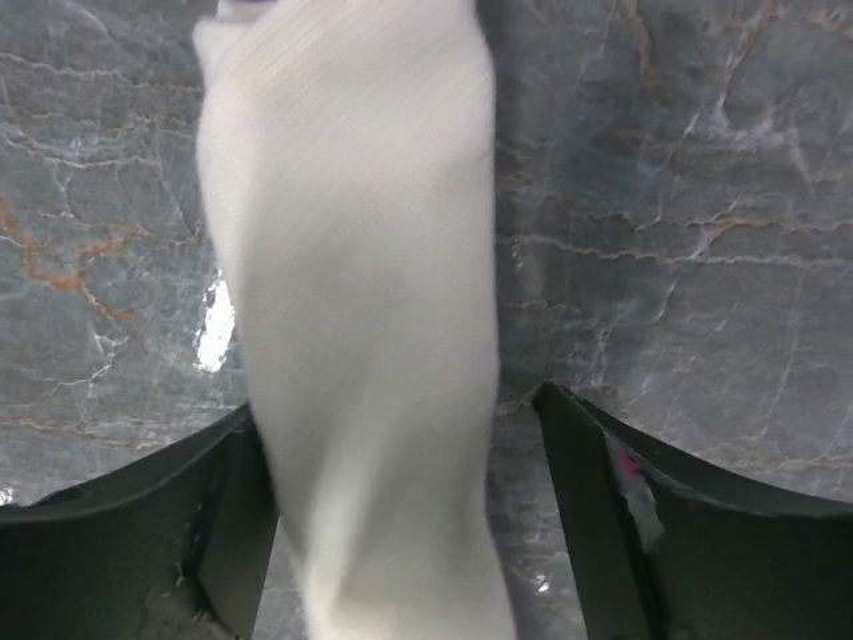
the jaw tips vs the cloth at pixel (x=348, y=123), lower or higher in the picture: Lower.
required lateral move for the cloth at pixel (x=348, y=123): Left.
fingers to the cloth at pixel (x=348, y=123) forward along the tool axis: 1.9 centimeters.
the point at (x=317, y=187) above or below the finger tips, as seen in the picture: Above.
